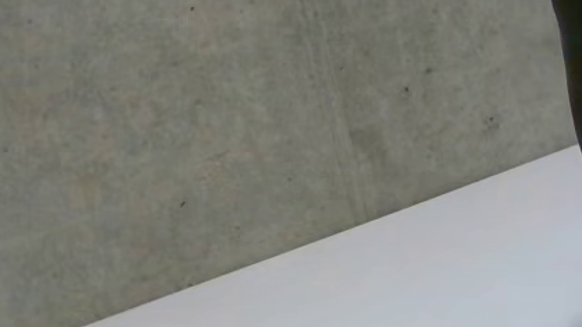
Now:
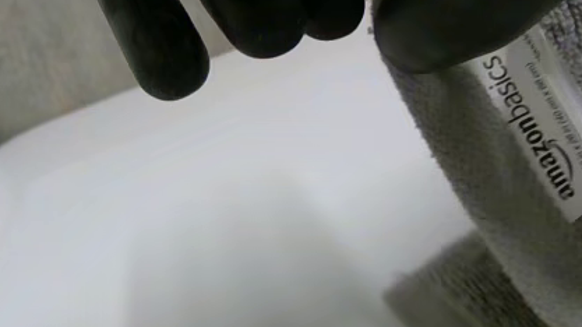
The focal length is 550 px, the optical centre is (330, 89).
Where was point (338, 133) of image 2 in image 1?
out of view
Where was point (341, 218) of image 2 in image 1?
out of view
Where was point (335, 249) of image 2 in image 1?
out of view
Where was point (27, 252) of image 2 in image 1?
out of view
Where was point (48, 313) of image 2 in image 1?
out of view
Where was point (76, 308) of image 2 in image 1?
out of view
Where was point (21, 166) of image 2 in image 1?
out of view
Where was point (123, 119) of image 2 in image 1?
out of view
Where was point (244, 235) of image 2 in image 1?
out of view
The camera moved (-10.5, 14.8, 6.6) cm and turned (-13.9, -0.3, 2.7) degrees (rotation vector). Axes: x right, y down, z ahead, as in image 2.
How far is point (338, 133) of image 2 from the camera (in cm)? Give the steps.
Same point in image 1: out of view, so can't triangulate
Estimated depth ≈ 37.4 cm
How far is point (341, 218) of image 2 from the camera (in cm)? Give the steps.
Same point in image 1: out of view, so can't triangulate
Estimated depth ≈ 29.2 cm
